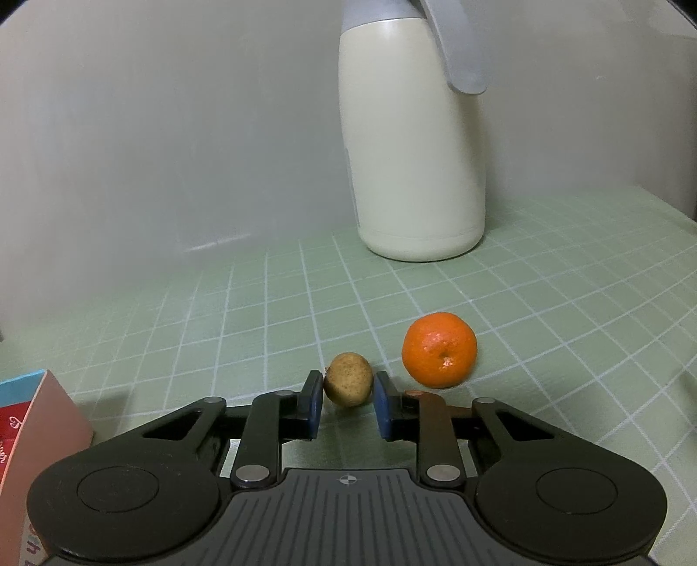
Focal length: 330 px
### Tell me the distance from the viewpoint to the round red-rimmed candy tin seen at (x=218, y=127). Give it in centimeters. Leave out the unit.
no round red-rimmed candy tin in this image

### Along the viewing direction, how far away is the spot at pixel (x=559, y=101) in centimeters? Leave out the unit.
31.4

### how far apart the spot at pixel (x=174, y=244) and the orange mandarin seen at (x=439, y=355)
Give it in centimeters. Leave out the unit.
33.3

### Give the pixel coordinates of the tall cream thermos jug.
(x=414, y=144)

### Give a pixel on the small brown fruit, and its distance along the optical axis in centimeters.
(x=348, y=379), 14.1 centimeters

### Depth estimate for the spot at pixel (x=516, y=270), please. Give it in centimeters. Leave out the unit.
23.8

